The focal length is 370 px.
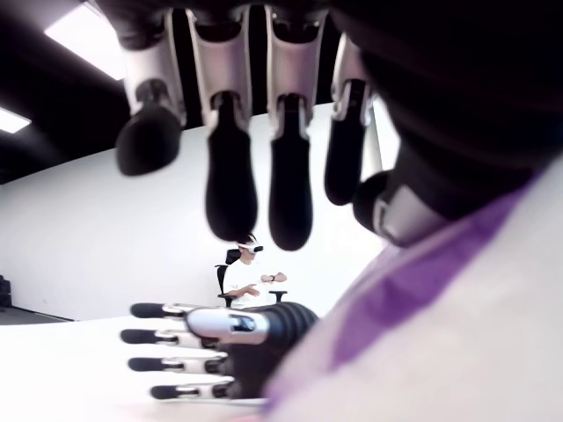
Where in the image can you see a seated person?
[248,280]

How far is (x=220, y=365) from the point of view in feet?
0.75

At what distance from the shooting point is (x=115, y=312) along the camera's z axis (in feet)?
11.62

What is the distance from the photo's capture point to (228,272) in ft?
10.09

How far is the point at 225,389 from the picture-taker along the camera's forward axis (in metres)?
0.22

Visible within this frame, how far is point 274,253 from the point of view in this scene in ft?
10.77
